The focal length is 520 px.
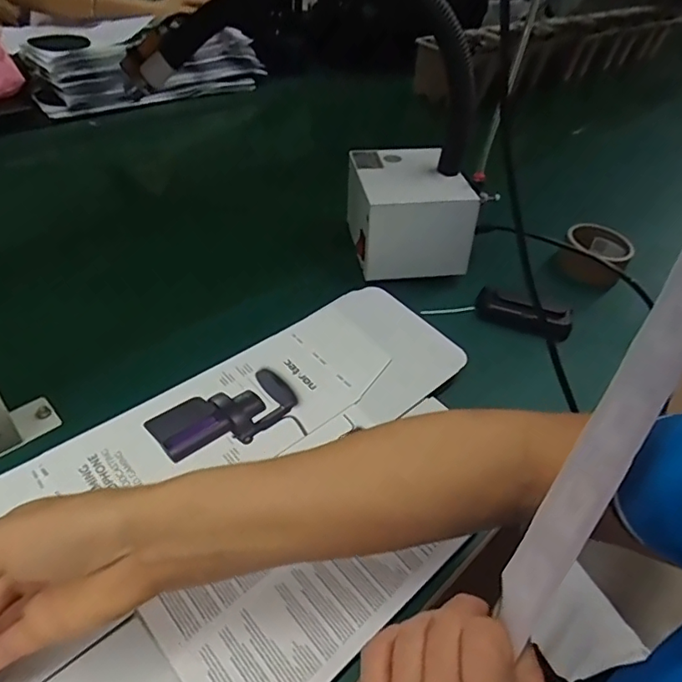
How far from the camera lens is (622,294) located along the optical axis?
24.99 inches

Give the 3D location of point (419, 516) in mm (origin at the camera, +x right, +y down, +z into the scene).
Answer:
(45, 99, 296)

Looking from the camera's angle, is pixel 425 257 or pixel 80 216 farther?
pixel 80 216

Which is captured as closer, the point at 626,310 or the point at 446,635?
the point at 446,635

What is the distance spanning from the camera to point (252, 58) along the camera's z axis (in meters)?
1.117

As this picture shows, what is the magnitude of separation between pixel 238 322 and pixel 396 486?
103.4cm

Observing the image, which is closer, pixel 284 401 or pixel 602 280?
pixel 284 401

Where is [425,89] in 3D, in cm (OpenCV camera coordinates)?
(19.0, -56.4, 117.5)

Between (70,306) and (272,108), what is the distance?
26.05 inches

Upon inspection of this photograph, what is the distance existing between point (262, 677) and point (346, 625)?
61 millimetres

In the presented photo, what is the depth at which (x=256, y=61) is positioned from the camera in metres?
1.126

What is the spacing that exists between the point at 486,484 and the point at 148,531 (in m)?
0.179

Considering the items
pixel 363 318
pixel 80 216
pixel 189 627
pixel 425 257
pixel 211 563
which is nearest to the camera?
pixel 211 563

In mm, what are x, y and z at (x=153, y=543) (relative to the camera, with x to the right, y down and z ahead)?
(-92, 99, 256)

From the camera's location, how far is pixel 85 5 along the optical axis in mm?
1012

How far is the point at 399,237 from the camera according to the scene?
0.607m

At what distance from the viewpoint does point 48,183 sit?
3.800ft

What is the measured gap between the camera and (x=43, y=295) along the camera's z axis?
119.7 centimetres

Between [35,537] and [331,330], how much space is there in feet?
1.083

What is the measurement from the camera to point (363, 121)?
55.53 inches

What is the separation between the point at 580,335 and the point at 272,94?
2.952 ft

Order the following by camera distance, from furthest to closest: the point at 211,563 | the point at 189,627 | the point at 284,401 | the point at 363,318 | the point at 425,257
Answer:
the point at 425,257
the point at 363,318
the point at 284,401
the point at 189,627
the point at 211,563

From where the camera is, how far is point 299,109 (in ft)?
4.076
